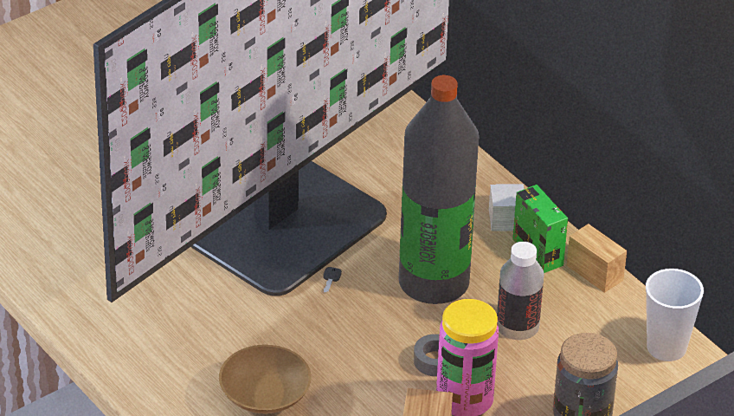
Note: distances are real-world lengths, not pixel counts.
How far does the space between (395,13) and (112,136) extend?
497mm

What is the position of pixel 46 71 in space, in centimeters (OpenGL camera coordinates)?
(-43.0, 18.3, -369.8)

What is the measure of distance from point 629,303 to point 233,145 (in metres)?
0.528

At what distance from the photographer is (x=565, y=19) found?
12.756 feet

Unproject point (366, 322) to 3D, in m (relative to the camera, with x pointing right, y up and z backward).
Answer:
(-0.001, -0.139, -3.348)

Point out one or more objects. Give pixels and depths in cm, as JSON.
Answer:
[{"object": "bowl", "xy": [265, 378], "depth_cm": 326.7}, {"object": "jar", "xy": [585, 376], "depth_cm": 315.5}]

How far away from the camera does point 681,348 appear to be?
3.299m

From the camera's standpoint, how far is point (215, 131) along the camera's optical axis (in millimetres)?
3240

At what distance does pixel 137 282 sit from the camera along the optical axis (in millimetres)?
3260

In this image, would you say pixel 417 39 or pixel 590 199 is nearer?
pixel 417 39

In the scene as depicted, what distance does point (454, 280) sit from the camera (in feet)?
11.018

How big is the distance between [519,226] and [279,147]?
321mm

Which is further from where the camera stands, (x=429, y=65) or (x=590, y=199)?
(x=590, y=199)

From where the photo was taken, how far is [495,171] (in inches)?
140.36

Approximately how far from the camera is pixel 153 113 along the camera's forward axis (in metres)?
3.124

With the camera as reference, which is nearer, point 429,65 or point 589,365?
point 589,365

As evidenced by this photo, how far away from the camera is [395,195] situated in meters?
3.525

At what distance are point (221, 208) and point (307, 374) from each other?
238 mm
